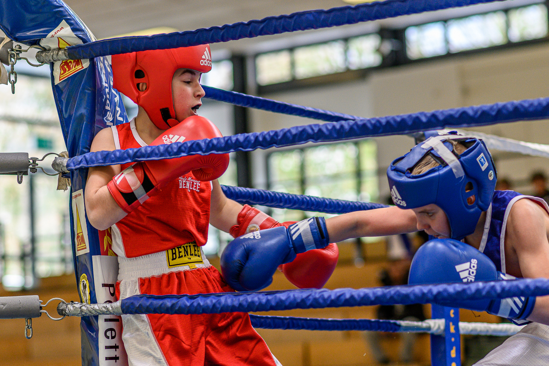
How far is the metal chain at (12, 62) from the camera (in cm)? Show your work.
Edges: (14, 49), (13, 94)
Actual span ~ 10.7 cm
Apparent span = sqrt((14 - 13)**2 + (94 - 49)**2) = 45 px
Focal length ~ 1230 px
Depth = focal length * actual span / apparent span = 1230 * 10.7 / 45 = 292.5 cm
